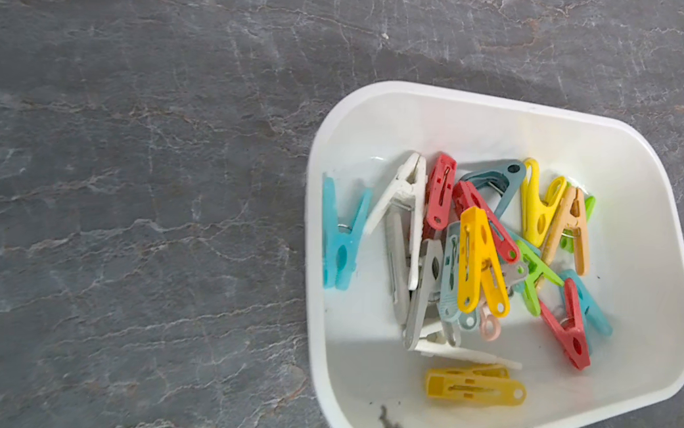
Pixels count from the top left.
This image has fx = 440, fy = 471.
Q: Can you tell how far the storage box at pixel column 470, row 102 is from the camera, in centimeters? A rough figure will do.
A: 22 cm
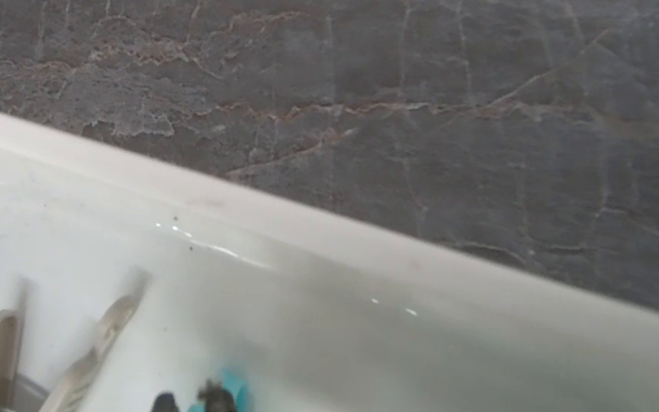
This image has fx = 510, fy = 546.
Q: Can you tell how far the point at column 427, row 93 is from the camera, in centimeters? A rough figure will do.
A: 14 cm
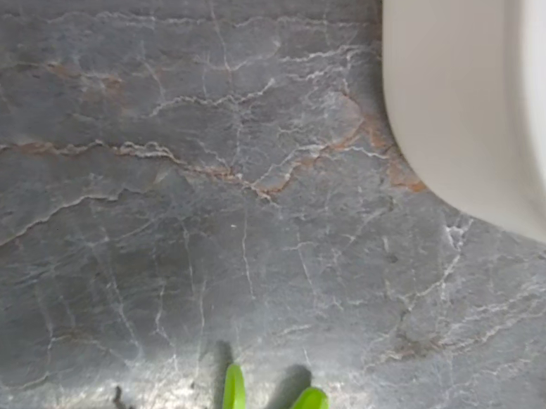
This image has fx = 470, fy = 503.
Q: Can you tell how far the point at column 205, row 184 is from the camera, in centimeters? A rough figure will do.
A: 13 cm
